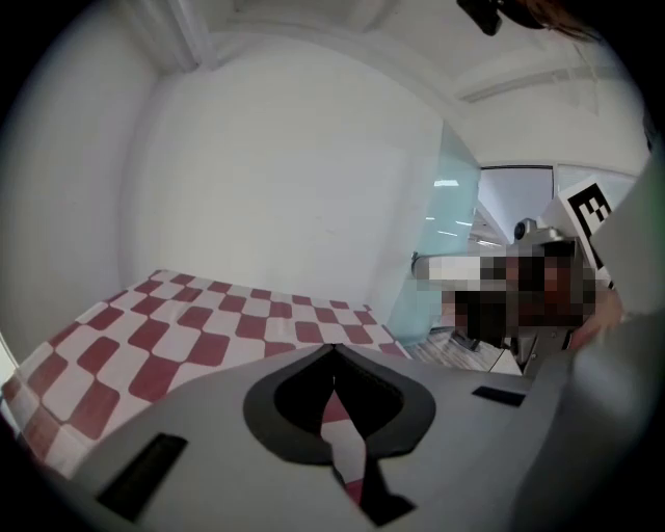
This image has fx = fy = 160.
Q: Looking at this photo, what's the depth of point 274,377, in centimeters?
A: 6.0
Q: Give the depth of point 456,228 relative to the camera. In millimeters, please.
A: 1356
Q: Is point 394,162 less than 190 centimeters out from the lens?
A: yes
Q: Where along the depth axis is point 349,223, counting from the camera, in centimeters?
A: 109.7
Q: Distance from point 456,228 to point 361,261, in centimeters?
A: 113.4
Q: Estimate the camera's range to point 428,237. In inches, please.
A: 50.8
